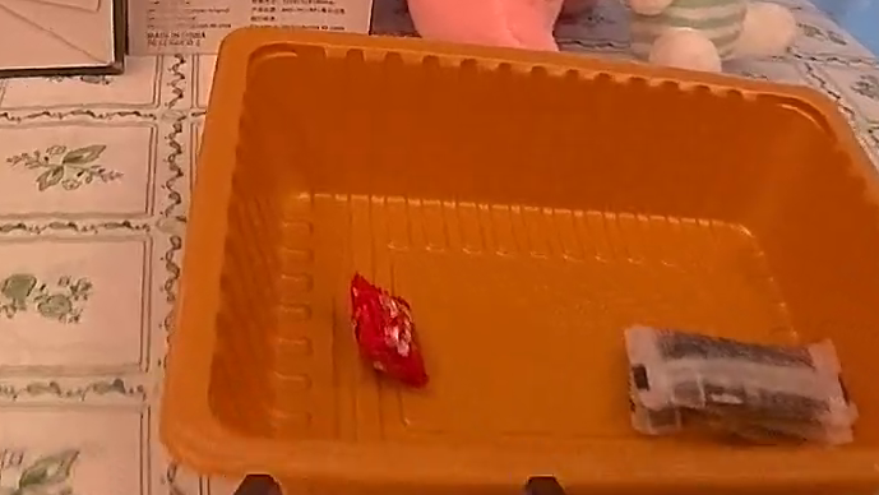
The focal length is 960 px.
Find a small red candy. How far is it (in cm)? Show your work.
Pixel: (383, 325)
Edges: (372, 283), (397, 382)
Span in pixels = sqrt((397 - 372)**2 + (382 - 283)**2) = 102 px
Actual span ~ 3.7 cm
Distance = focal length * actual span / span in pixels = 960 * 3.7 / 102 = 34.8 cm
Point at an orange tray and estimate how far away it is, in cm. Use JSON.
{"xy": [546, 204], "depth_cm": 42.1}
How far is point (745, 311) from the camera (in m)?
0.394
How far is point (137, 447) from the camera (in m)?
0.306
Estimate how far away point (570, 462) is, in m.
0.243
